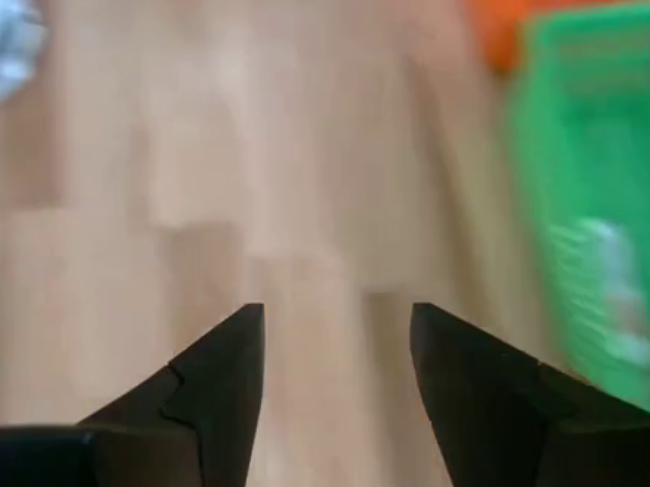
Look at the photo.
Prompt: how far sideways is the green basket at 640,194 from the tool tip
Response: For the green basket at 640,194: 15.1 cm right.

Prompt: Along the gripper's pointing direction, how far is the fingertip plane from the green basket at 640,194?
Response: About 12.1 cm.

